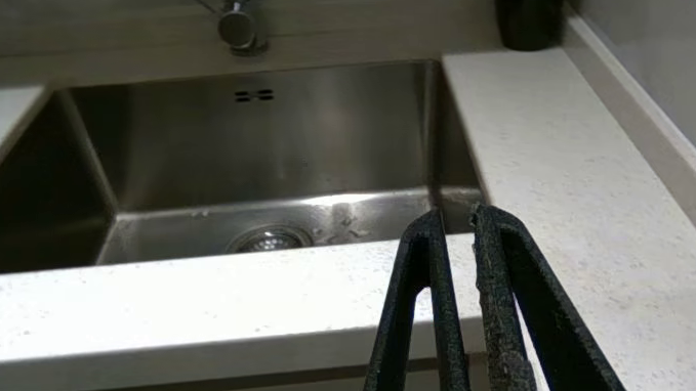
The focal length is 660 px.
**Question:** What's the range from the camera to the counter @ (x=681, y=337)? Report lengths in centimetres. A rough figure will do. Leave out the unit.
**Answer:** 42

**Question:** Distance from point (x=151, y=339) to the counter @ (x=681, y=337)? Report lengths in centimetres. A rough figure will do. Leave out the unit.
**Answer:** 37

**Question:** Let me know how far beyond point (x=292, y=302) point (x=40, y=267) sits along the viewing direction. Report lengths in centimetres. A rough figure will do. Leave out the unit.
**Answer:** 28

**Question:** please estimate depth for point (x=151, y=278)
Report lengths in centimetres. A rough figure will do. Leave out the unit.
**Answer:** 53

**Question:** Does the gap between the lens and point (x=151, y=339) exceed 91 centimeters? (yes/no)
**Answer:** no

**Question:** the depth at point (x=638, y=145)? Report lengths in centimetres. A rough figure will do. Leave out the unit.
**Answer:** 61

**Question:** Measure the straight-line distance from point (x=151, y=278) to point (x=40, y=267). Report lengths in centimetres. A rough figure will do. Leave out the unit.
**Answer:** 31

